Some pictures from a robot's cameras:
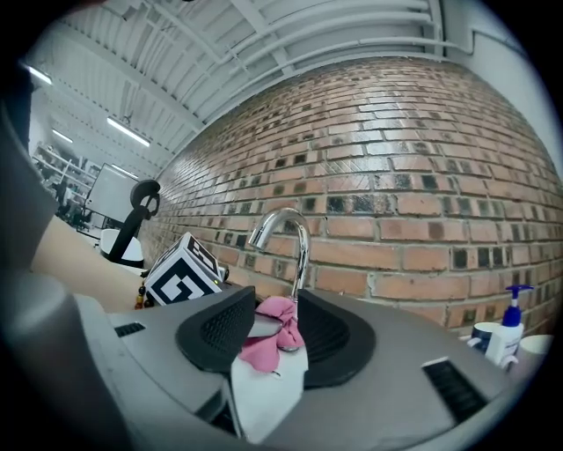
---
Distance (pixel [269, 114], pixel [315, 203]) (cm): 71.2
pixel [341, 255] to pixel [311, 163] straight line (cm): 30.0
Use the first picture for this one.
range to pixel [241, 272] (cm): 40.4
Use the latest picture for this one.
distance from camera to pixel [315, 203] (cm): 35.7
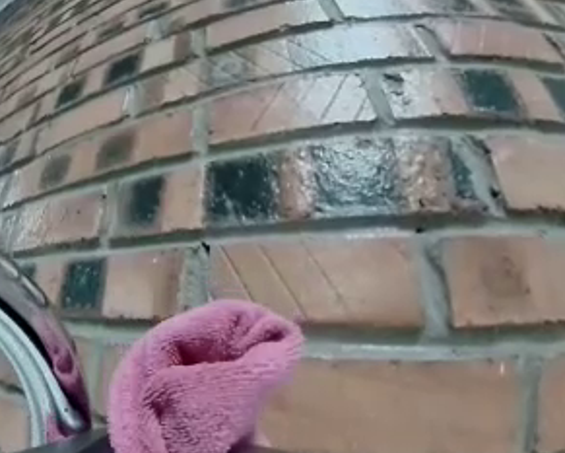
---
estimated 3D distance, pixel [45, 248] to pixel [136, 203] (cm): 9.6
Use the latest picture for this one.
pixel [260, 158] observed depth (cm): 19.6
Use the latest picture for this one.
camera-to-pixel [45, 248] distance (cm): 19.0
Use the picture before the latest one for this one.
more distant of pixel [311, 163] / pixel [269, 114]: pixel [269, 114]
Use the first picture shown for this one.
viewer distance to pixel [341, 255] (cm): 28.4
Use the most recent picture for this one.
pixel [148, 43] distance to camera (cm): 28.6
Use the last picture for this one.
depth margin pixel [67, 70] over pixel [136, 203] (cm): 11.4
